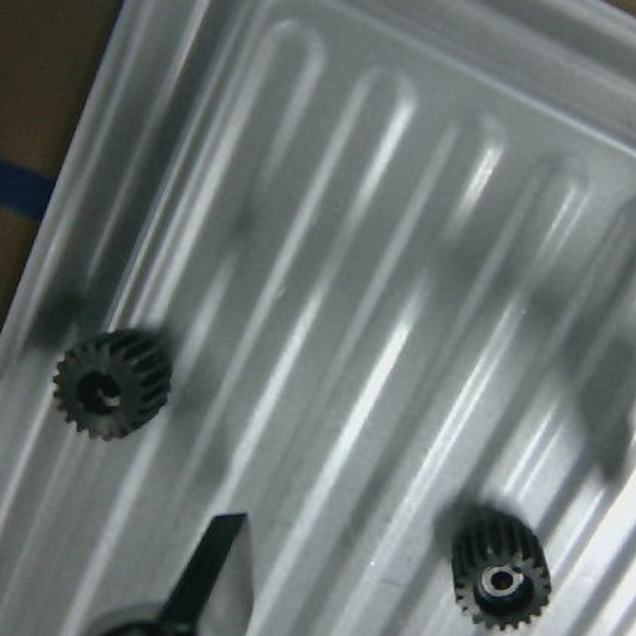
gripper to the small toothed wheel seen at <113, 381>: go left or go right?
left
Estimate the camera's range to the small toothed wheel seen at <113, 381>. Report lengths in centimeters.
approx. 14.6 cm
